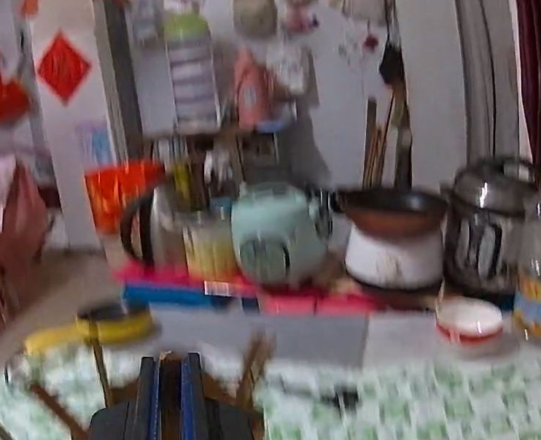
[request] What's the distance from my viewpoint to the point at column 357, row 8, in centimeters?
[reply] 220.1 cm
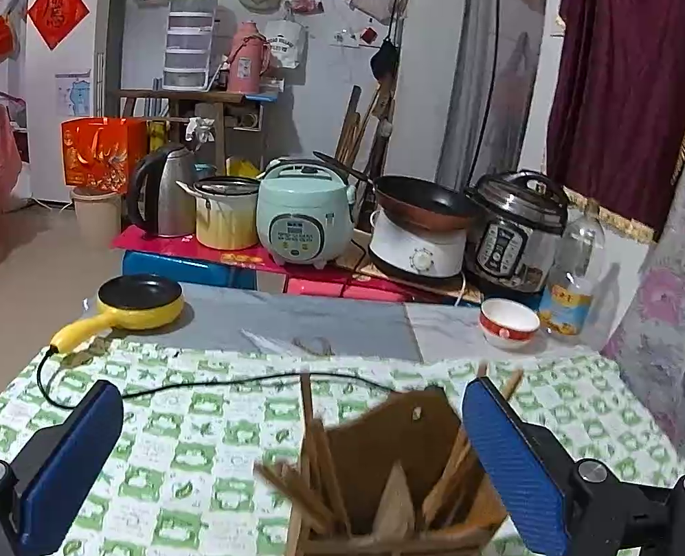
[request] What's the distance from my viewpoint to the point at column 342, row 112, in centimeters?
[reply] 228.8 cm
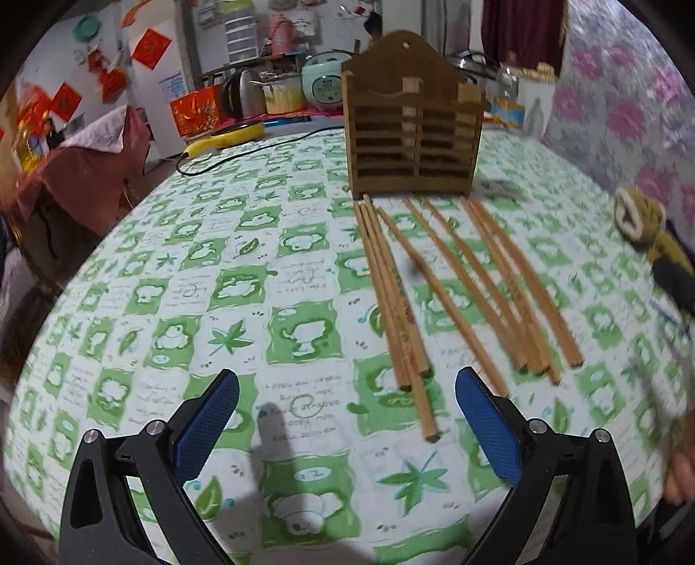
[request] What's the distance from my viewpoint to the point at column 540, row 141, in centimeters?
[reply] 59.8 cm
